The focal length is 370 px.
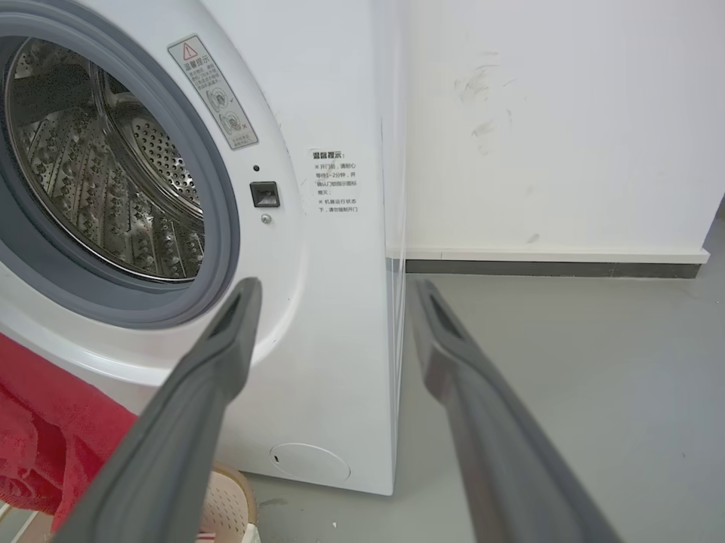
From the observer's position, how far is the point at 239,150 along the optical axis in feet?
0.94

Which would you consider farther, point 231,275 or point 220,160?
point 231,275

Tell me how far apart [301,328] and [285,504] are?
14.37 inches

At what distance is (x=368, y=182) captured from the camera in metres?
0.27

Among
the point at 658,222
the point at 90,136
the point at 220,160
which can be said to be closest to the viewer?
the point at 220,160

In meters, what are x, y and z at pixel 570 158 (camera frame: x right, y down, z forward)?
(0.437, -0.239, 0.812)

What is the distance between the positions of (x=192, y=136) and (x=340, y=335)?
0.717ft

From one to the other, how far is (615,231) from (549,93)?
0.36 metres

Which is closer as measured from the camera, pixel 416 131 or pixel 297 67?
pixel 297 67

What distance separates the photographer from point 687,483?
55.7 cm

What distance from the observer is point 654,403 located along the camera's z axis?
0.67 m

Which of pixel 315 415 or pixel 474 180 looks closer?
pixel 315 415

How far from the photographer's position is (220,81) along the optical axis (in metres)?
0.26

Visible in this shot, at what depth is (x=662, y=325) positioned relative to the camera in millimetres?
815

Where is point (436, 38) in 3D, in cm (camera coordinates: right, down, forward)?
(14.1, -45.1, 71.7)

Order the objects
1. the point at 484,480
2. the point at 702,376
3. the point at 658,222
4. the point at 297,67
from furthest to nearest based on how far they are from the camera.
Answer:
the point at 658,222
the point at 702,376
the point at 297,67
the point at 484,480

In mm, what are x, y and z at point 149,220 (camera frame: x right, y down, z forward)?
(-408, -98, 674)

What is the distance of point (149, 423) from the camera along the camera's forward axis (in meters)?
0.06

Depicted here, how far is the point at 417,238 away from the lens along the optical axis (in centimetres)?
98.1

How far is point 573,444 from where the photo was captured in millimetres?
618

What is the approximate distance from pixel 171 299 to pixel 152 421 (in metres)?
0.40

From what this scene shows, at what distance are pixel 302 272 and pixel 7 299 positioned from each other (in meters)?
0.43

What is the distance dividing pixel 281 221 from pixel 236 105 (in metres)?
0.10
